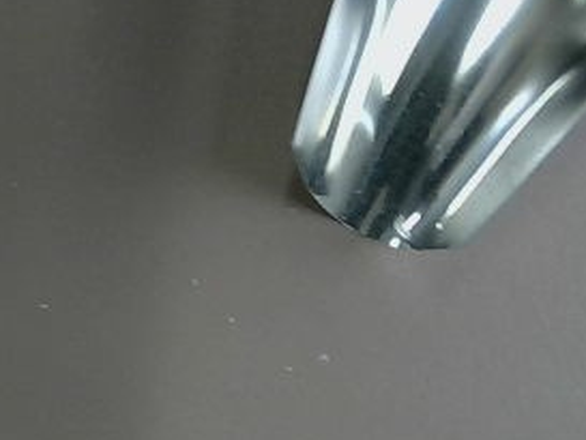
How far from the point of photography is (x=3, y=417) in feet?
1.156

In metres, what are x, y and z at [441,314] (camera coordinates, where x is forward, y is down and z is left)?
(0.360, 0.034, -0.054)

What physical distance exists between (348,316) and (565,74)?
0.115 m

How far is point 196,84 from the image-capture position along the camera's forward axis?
0.360 m

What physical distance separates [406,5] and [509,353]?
0.424ft

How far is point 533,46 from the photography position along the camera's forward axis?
0.352 meters

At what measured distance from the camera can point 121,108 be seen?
1.178 feet

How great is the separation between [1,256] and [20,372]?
42 millimetres

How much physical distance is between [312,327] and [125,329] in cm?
6.7

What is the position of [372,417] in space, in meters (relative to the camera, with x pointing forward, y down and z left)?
(0.357, 0.072, -0.029)

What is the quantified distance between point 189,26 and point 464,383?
16.3 cm

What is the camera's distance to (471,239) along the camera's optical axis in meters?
0.361

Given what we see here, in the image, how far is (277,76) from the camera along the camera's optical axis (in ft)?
1.186

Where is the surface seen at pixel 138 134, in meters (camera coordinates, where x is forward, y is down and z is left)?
(0.359, -0.031, 0.056)

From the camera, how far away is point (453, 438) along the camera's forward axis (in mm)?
357

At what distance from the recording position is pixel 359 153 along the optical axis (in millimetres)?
348

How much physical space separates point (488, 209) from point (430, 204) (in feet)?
0.069

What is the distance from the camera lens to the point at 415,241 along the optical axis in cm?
35.4
